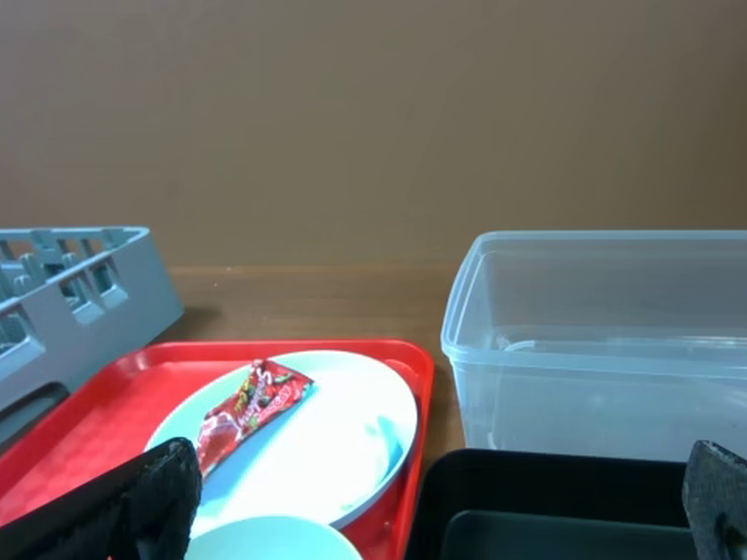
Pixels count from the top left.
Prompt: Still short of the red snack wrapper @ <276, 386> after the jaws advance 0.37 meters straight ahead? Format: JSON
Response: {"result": false}

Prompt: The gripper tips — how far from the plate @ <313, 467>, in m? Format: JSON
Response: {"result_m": 0.271}

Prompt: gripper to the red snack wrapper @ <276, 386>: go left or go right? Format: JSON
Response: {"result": "left"}

